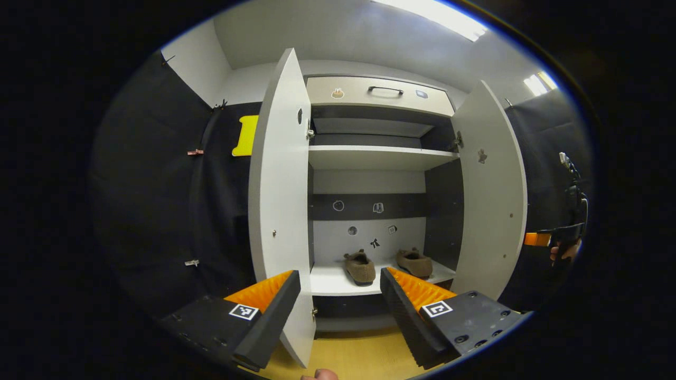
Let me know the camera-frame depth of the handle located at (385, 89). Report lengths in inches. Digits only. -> 18.2
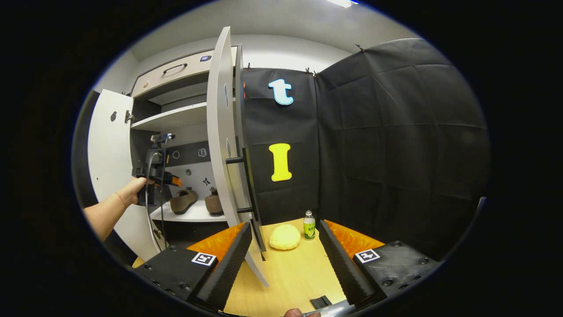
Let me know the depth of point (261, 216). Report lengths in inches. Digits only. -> 42.4
